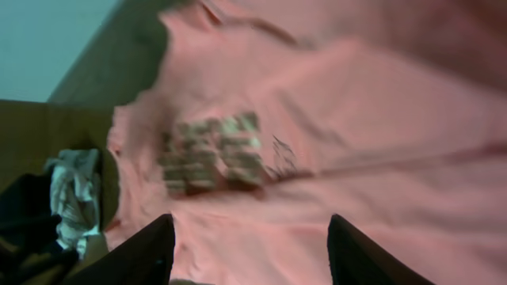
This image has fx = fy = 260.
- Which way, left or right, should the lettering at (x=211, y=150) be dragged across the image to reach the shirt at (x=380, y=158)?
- right
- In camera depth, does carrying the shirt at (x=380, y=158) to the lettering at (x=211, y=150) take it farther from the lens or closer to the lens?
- farther
